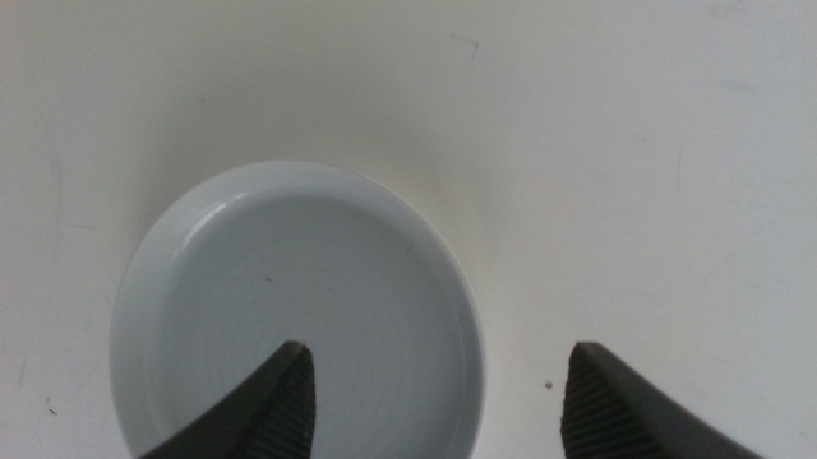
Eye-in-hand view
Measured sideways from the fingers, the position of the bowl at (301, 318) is 0.057 metres to the left.
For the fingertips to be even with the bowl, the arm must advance 0.139 metres.
